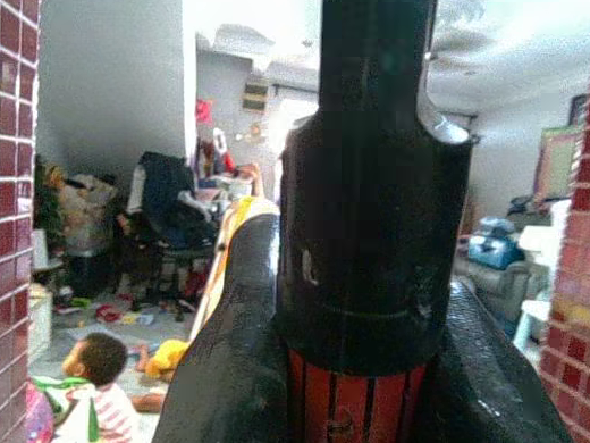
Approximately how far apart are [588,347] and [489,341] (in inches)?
31.67

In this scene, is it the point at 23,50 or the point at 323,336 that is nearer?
the point at 323,336

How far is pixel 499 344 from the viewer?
0.202 feet

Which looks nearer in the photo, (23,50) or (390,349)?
(390,349)

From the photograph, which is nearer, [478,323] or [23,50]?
[478,323]

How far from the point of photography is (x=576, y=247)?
763mm

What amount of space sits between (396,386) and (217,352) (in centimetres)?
2.4

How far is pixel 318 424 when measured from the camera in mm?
64

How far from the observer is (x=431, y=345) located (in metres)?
0.060

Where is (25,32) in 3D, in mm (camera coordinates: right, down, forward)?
(-325, -228, 573)

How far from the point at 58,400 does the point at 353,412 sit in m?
1.211

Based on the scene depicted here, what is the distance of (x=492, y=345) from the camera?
60 mm

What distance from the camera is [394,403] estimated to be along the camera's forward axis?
0.062 metres

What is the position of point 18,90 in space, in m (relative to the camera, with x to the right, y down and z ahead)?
(-0.329, -0.156, 0.564)

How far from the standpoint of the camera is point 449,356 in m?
0.060

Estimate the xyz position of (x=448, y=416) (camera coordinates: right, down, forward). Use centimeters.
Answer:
(1.9, 2.5, 5.7)

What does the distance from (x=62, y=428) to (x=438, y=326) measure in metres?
1.166

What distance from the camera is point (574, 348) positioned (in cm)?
73.8

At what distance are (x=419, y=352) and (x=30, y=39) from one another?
67.2 centimetres

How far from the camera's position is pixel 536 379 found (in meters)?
0.059

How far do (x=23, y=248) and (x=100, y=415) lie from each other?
975mm
